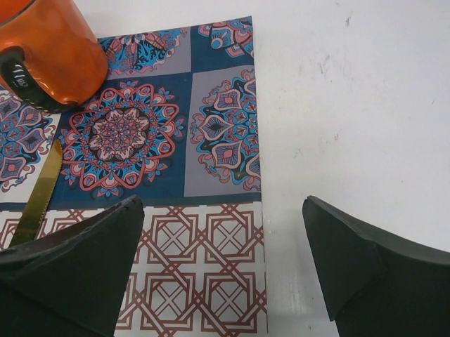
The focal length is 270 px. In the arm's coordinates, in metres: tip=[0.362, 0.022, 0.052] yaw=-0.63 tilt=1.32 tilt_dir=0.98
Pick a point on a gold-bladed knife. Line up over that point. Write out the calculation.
Gold-bladed knife: at (33, 214)
Where the gripper would land: (231, 220)
Offset right in the image ≈ -0.148 m
Offset up in the image ≈ 0.007 m
Image right, in the arm's axes = (cos(yaw), sin(yaw)) = (cos(-0.63), sin(-0.63)) = (0.808, -0.589)
Image up, in the arm's axes = (-sin(yaw), cos(yaw)) = (0.589, 0.808)
Move = offset right * image right + offset up * image up = -0.148 * (0.808, -0.589) + 0.007 * (0.589, 0.808) = (-0.115, 0.093) m
Target = tip + move = (0.362, 0.022) + (-0.115, 0.093) = (0.247, 0.115) m
Length of the move = sqrt((-0.115)^2 + 0.093^2) = 0.148 m
Lined up already (within 0.02 m)? 0.148 >= 0.02, so no
